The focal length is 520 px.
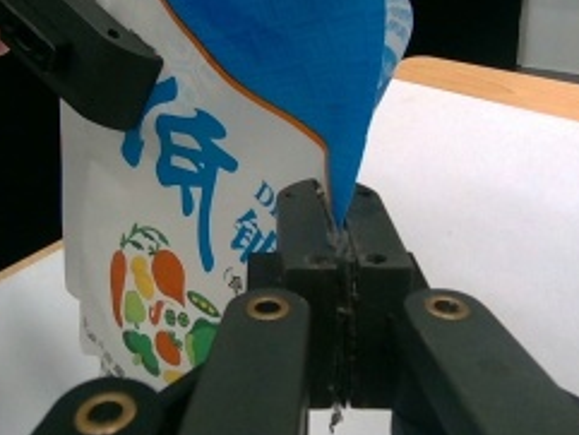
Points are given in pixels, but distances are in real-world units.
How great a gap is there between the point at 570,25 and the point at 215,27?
5.315 feet

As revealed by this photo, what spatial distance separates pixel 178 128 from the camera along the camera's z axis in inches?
5.56

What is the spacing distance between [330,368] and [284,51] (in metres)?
0.06

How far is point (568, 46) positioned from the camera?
1.47 meters

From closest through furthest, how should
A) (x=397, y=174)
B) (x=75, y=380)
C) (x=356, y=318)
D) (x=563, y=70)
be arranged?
(x=356, y=318)
(x=75, y=380)
(x=397, y=174)
(x=563, y=70)

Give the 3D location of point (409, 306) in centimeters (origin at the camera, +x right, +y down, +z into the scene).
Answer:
(1.6, 1.2, 7.2)

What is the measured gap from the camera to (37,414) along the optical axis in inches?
10.19

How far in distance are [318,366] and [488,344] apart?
0.03 metres

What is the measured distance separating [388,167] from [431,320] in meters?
0.32

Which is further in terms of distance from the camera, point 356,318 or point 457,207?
point 457,207

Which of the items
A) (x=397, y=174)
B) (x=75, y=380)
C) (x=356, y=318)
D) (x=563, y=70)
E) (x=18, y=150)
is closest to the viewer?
(x=356, y=318)

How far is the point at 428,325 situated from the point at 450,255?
9.33 inches

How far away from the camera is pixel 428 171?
36.2 centimetres

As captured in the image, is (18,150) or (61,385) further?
(18,150)

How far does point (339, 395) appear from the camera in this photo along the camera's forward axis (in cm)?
8.3

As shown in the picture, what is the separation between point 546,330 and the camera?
9.61 inches

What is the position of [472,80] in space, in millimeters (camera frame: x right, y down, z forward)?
(172, -129, 489)

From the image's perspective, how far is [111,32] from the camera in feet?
0.45

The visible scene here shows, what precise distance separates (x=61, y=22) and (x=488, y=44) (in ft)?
5.29

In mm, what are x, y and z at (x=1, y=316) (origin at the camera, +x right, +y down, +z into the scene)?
(-180, 61, 324)

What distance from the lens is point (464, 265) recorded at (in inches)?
11.25

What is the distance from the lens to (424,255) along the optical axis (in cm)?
29.6

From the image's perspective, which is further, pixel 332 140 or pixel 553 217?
pixel 553 217
